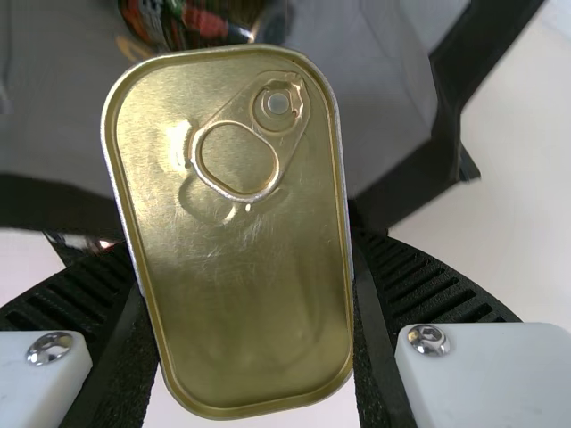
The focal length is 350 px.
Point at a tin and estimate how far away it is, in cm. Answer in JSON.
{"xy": [259, 321], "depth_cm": 9.0}
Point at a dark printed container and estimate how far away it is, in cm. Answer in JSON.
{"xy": [206, 18], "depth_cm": 24.3}
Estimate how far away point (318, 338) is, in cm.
9.3
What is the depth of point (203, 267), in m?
0.087
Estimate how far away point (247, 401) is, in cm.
9.3
